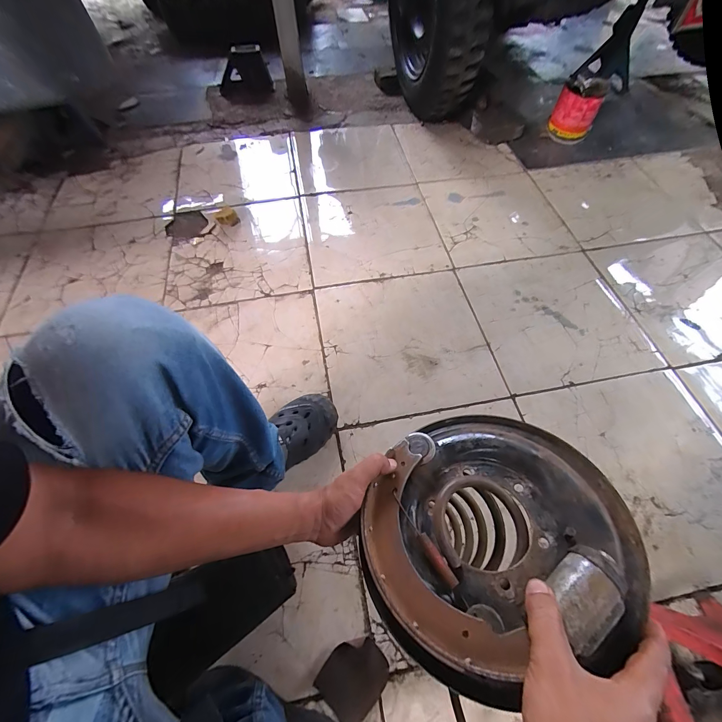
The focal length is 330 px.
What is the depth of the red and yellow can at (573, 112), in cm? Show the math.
Edge pixels: (593, 82), (566, 143)
Real span ≈ 25.7 cm
Span in pixels = √((593 − 566)² + (143 − 82)²) = 67 px
Distance from the camera = focal length × real span / span in pixels = 330 × 25.7 / 67 = 126.6 cm
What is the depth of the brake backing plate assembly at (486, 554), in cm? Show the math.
Edge pixels: (505, 417), (505, 711)
Real span ≈ 30.8 cm
Span in pixels = 711 − 417 = 294 px
Distance from the camera = focal length × real span / span in pixels = 330 × 30.8 / 294 = 34.6 cm
